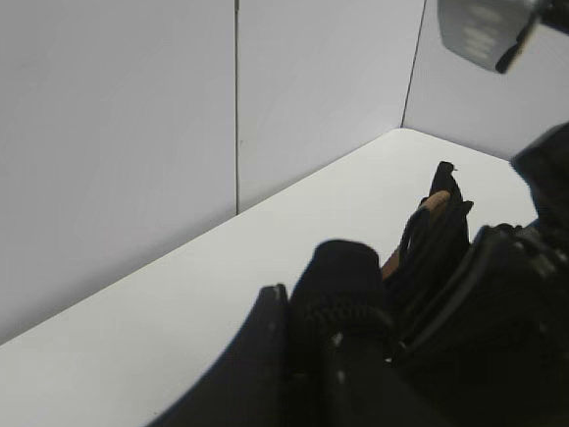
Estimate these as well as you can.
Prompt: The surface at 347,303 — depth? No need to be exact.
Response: 10cm

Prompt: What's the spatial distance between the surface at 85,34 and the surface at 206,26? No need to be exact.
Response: 11cm

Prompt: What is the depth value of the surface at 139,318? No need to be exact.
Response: 40cm

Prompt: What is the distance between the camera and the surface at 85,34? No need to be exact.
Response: 35cm

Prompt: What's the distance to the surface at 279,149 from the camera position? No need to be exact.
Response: 57cm

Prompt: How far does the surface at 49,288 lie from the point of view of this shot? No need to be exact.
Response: 41cm

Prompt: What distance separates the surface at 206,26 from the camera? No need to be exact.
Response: 42cm

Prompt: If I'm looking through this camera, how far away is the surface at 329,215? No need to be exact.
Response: 55cm

